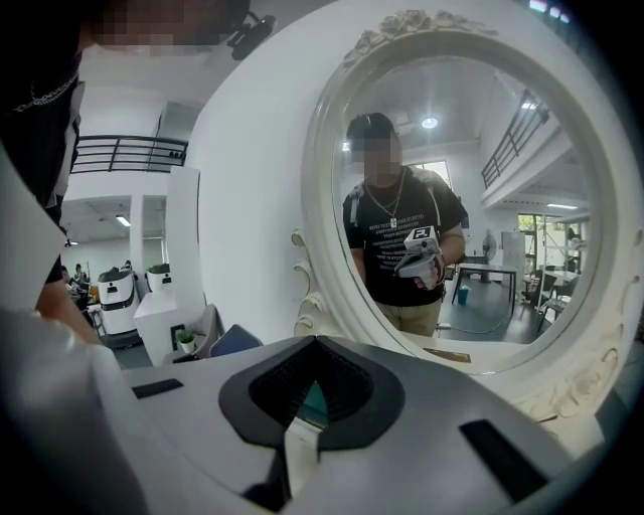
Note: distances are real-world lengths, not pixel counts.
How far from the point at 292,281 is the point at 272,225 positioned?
6.02 inches

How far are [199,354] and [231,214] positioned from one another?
2.445 ft

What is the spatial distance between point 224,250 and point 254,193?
345 millimetres

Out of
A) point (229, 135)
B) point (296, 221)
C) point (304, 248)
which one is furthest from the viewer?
point (229, 135)

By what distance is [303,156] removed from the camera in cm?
25.1

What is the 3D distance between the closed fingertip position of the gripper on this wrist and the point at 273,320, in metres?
0.379

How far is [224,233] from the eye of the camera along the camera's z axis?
0.605 metres

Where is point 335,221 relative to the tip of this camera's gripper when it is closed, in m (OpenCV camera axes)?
(0.034, -0.116, 0.139)

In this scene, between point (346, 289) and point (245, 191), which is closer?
point (346, 289)

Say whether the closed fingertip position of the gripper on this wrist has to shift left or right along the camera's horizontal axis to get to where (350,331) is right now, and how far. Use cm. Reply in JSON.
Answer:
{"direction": "right", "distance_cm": 5.6}

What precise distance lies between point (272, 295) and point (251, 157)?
1.482ft

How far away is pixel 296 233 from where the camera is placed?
274 mm

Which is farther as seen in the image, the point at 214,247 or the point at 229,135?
the point at 214,247

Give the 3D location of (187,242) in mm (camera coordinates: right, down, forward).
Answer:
(-1017, -131, 955)

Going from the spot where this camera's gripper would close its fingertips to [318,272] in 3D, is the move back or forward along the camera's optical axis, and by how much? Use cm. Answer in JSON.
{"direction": "forward", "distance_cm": 14.6}

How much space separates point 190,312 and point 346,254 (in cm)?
134.5

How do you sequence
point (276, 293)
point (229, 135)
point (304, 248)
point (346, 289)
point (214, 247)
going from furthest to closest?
point (214, 247) → point (229, 135) → point (276, 293) → point (304, 248) → point (346, 289)

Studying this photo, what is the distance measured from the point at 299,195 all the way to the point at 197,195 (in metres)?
1.222

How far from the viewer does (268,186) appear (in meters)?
0.377

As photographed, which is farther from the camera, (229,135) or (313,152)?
(229,135)

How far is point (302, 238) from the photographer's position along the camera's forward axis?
0.879 feet

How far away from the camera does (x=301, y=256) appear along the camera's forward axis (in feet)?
1.064

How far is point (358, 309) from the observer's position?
220 millimetres

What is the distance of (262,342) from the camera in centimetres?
51.1

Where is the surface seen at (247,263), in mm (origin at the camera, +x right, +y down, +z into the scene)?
(-247, 11, 491)

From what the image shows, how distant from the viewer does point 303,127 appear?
283 millimetres

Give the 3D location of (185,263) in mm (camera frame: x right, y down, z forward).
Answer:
(-1026, 25, 946)
